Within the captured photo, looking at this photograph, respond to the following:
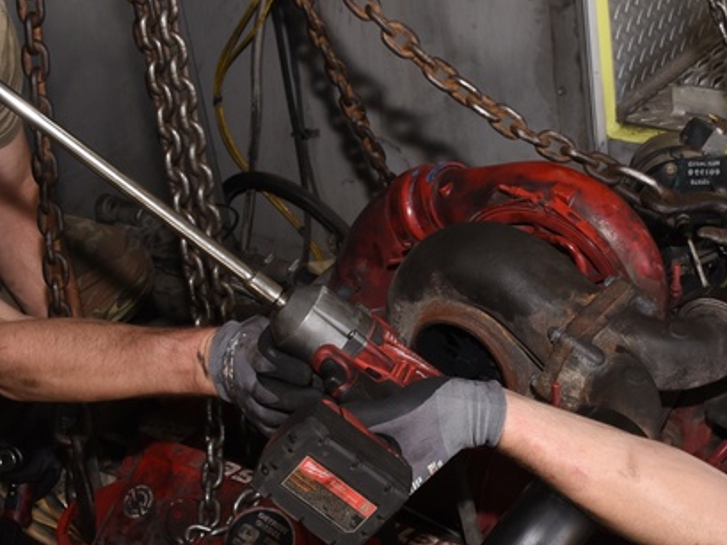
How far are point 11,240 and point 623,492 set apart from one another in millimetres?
1923

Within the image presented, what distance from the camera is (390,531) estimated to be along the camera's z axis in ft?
7.13

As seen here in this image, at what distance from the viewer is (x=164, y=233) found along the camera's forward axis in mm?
3856

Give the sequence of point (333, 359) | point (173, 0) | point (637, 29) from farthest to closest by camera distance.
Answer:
point (637, 29) > point (173, 0) > point (333, 359)

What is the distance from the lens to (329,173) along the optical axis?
424 cm

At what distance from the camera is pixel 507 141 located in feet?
12.1

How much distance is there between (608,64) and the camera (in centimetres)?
347

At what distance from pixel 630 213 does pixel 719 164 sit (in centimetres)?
51

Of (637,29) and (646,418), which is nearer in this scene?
(646,418)

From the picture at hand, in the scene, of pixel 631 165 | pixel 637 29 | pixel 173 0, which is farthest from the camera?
pixel 637 29

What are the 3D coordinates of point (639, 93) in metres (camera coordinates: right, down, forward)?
(0.70, -0.46, 3.61)

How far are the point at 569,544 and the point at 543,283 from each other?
43 cm

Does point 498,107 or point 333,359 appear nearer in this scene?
point 333,359

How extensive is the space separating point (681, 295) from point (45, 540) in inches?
56.9

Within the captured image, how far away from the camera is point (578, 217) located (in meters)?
2.32

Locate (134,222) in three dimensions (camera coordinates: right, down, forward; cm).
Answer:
(-61, -13, 392)

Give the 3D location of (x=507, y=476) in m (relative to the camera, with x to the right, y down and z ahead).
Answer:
(0.24, 0.35, 2.39)

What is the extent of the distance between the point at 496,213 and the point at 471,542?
0.55m

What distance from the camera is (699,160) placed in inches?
109

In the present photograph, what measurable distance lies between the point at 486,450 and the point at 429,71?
2.39 ft

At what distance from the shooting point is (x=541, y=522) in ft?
6.21

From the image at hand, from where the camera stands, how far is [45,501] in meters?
3.07

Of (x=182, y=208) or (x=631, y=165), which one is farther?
(x=631, y=165)
